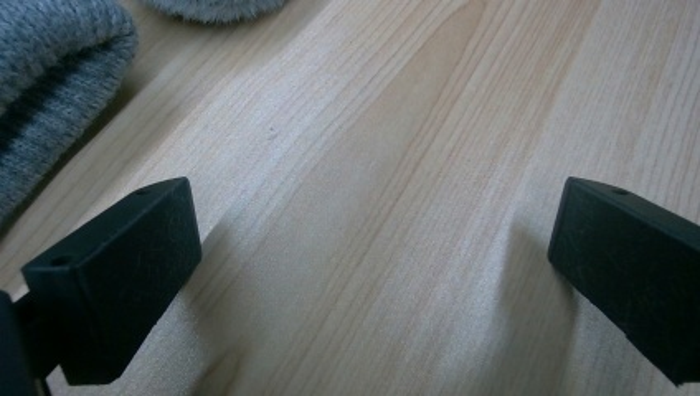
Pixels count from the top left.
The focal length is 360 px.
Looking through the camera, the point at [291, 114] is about 11.2cm away.
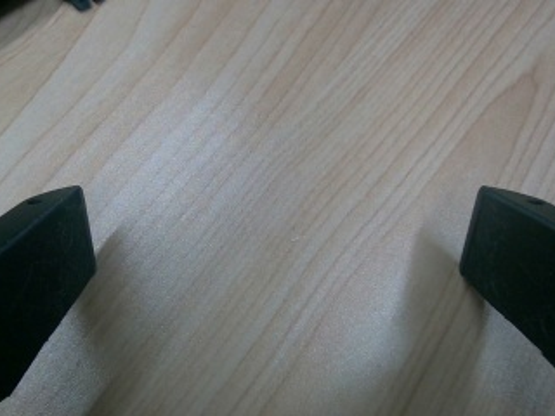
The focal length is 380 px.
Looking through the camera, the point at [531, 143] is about 11.5cm away.
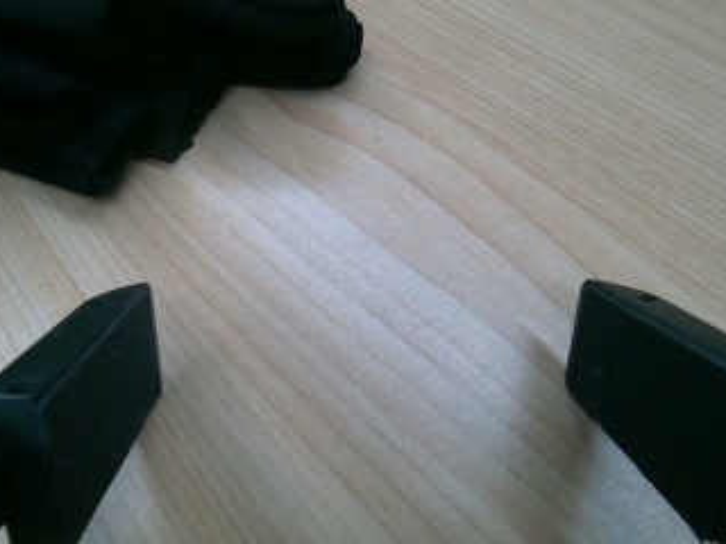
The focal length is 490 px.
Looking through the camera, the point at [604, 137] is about 13.9cm away.
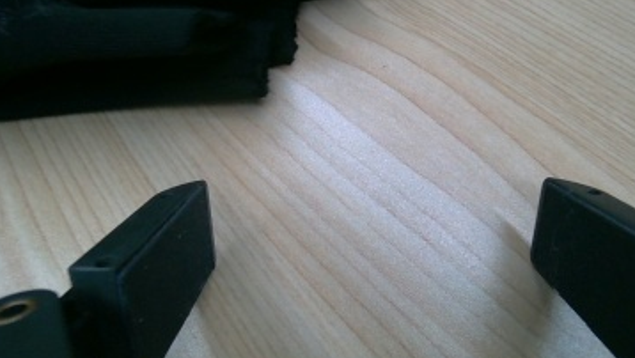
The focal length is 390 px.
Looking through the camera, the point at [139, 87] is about 12.7cm away.
